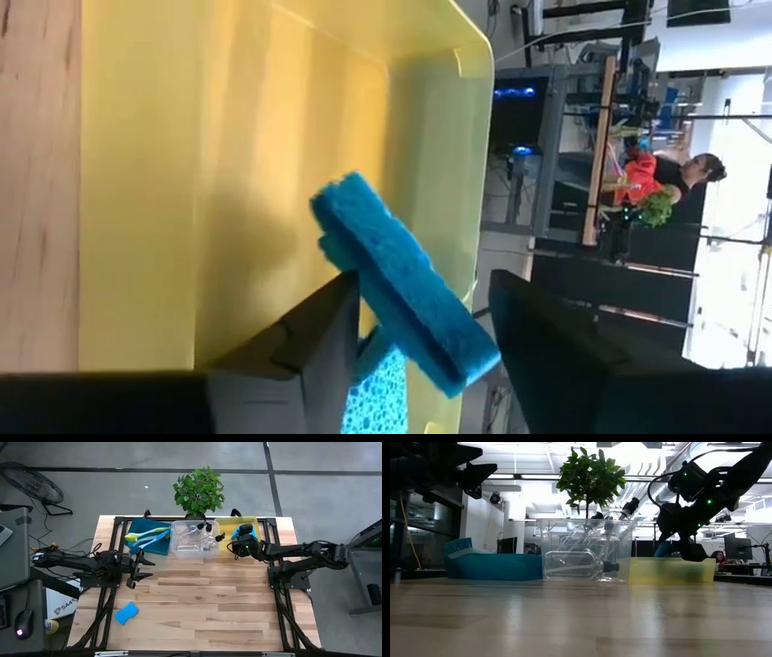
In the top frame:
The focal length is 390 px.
the yellow bin at (243, 145) depth: 0.16m.
lens-to-spot at (685, 239) distance: 3.12m.
measured depth of the spot at (645, 75): 2.72m.
range to the spot at (599, 306): 3.43m.
